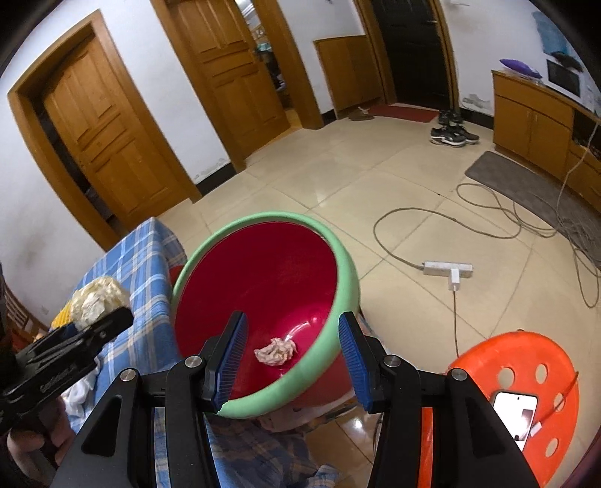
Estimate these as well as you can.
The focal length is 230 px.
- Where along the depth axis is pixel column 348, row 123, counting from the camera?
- 190.7 cm
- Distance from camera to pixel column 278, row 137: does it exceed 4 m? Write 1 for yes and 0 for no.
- 0
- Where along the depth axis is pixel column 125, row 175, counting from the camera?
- 155.4 cm
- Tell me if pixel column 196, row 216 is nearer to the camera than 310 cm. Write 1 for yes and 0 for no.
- 1
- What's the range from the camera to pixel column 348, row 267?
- 19.8 cm
